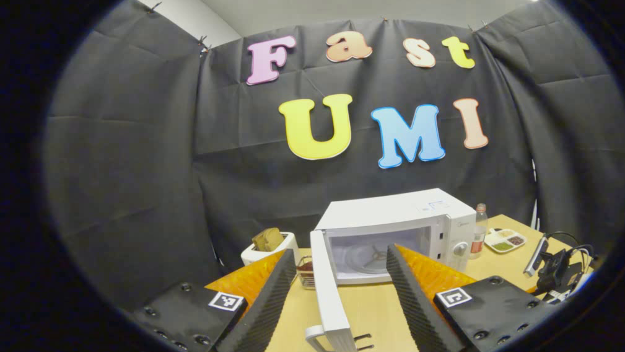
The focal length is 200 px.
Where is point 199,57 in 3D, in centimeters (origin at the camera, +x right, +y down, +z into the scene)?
(-79.9, -85.9, 93.4)

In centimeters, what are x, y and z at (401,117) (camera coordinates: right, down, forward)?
(44.8, -33.7, 89.7)

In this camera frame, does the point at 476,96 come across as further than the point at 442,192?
Yes

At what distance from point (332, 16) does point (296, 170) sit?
2278 mm

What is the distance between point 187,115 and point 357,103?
35.87 inches

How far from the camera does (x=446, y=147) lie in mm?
867

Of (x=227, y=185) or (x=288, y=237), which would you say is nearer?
(x=288, y=237)

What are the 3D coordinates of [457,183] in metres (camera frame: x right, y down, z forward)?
(0.769, 0.064, 0.857)

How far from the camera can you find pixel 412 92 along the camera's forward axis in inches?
34.76

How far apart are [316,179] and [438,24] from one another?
5.158 feet

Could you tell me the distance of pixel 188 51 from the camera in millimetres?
848

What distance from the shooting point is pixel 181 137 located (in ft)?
2.710

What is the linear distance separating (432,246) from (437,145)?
2.192 feet

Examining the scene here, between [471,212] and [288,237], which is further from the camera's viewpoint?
[288,237]

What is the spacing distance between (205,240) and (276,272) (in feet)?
3.267

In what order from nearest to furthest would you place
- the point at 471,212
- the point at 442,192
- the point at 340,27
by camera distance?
the point at 471,212 → the point at 442,192 → the point at 340,27

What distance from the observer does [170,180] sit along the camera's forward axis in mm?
752

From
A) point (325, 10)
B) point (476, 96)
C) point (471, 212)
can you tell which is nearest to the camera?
point (471, 212)

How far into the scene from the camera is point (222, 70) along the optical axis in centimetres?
97.3

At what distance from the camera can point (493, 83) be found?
0.753 m

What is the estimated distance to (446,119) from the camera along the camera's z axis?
85.9 cm

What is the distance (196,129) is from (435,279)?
3.844 feet

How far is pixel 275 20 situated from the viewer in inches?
69.42
